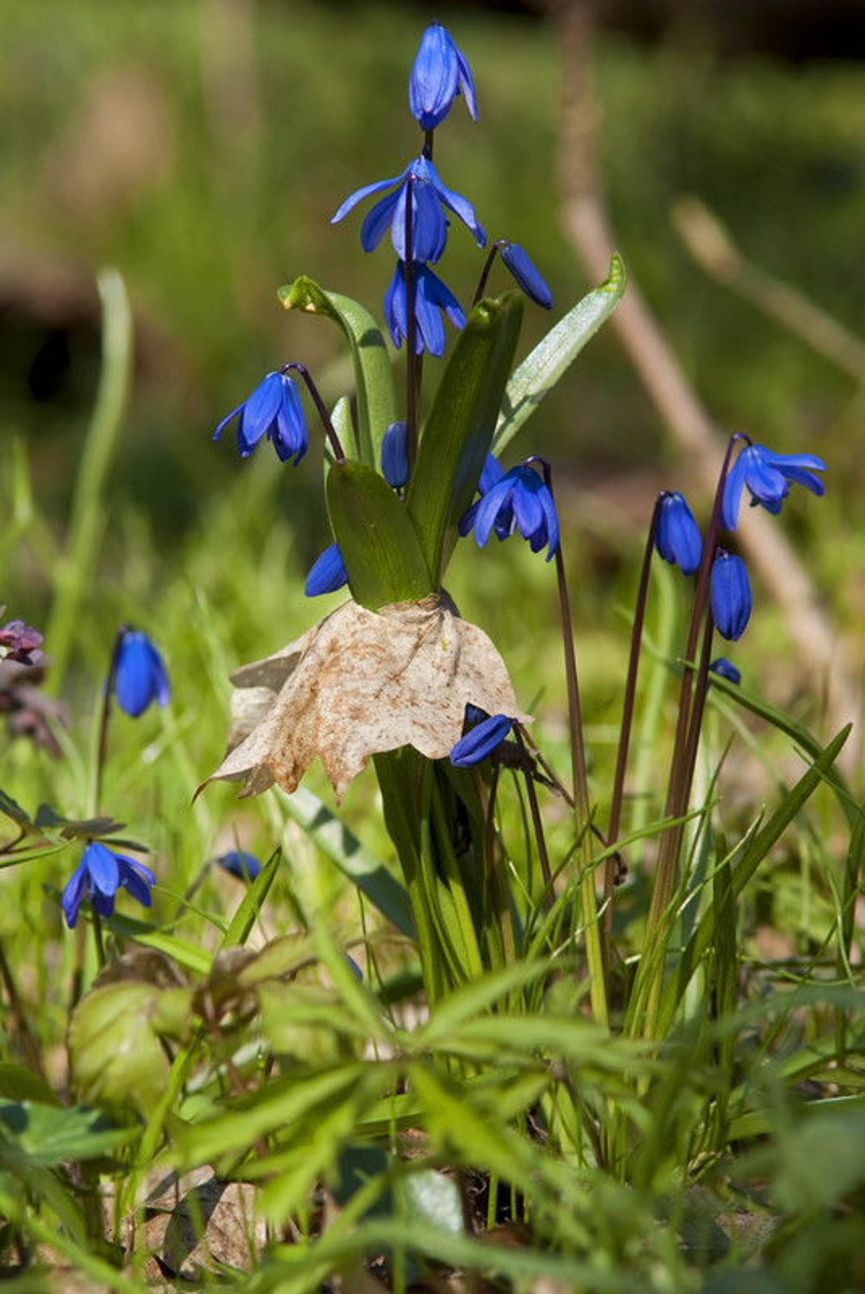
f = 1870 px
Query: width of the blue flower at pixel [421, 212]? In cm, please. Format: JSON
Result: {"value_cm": 2.2}
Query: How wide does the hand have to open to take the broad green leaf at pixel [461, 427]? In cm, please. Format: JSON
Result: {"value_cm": 1.1}
